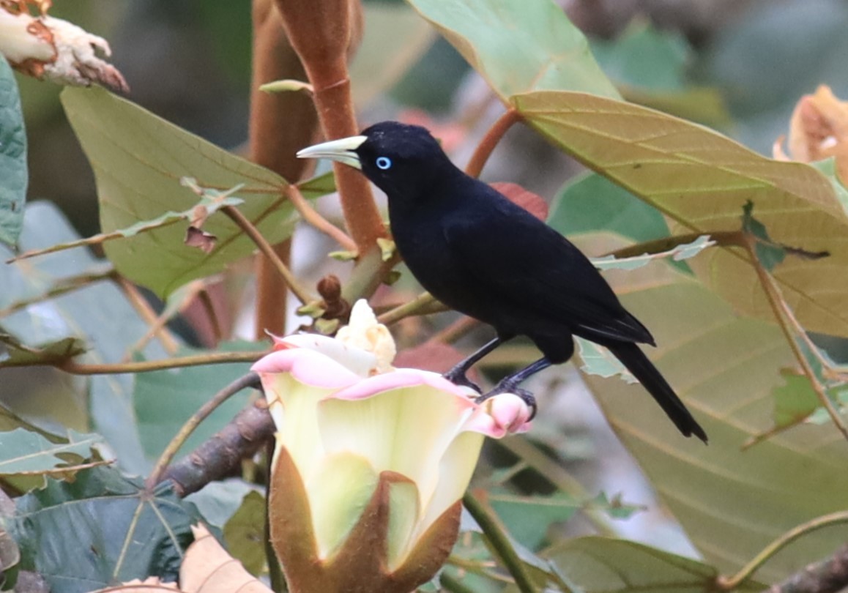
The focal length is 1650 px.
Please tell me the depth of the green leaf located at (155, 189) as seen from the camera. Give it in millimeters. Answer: 713 mm
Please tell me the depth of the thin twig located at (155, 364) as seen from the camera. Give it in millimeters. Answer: 637 mm
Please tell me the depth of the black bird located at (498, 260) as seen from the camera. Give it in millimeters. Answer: 743 mm
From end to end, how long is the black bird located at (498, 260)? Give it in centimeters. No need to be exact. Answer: 21 cm
